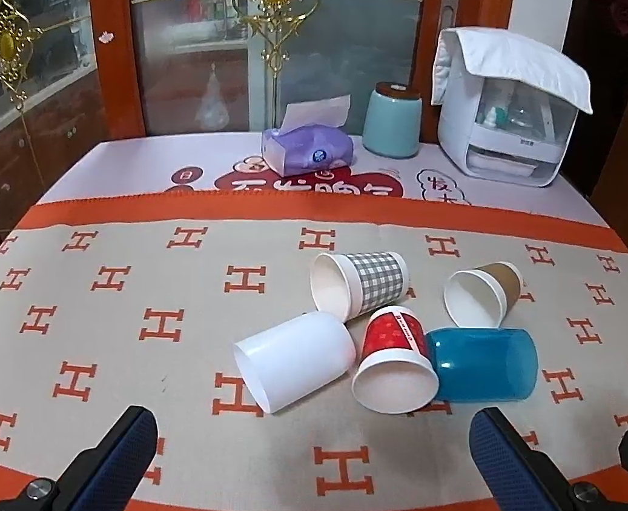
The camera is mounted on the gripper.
Input: Compute the depth of the surface at [90, 372] in camera coordinates.
Output: 309 mm.
Input: How far does the surface at [118, 159] lie from the point of view of this shot?
Output: 673 mm.
Input: Of the surface at [82, 407] and the surface at [583, 184], which lies nearer to the camera?
Output: The surface at [82, 407].
Input: How much farther away does the surface at [462, 196] sit than the surface at [446, 274]?
Output: 164 mm.
Input: What depth does the camera see the surface at [59, 374] at?
Output: 302 mm.
Input: The surface at [59, 374] and the surface at [462, 196]: distance?
Output: 646 mm.
Input: If you measured straight from the surface at [82, 407] to the surface at [118, 159] with a ruler, what would you get?
Output: 551 mm.
